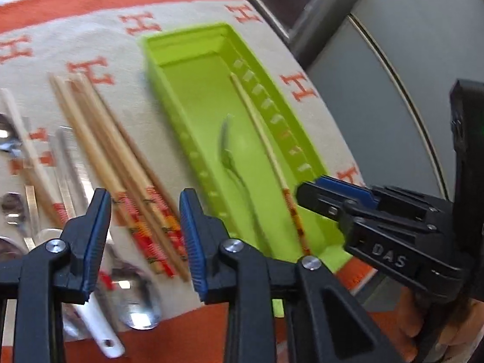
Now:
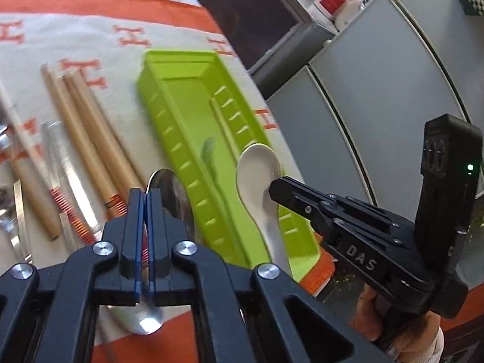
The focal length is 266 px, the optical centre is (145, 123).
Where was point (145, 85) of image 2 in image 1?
[151, 73]
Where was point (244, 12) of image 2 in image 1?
out of view
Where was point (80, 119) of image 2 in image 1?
[87, 120]
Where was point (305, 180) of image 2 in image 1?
[366, 143]
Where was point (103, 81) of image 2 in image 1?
[111, 77]
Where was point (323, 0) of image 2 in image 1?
out of view
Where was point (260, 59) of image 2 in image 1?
[301, 15]
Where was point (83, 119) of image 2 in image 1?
[89, 120]
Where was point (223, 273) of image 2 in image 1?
on the gripper
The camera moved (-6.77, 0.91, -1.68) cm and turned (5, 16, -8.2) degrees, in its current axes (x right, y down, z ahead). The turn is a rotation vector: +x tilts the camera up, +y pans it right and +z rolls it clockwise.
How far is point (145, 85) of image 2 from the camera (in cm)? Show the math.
In image 1: (151, 73)
Lens distortion: small
Without the rotation = (151, 73) rotated by (-5, -16, 8.2) degrees = (81, 92)
Parallax in x = 81 - 145 = -64 px
Pixels from centre = 81 - 145 = -64 px
Depth = (focal length × move right - pixels from centre × move ahead) / parallax = (266 × (-6.77) - (-64) × (-1.68)) / (-64) = (-1800.82 - 107.52) / (-64) = -1908.34 / (-64) = 29.8 cm
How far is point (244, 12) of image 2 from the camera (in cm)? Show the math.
In image 1: out of view, so can't triangulate
Depth by eye ≈ 79.5 cm
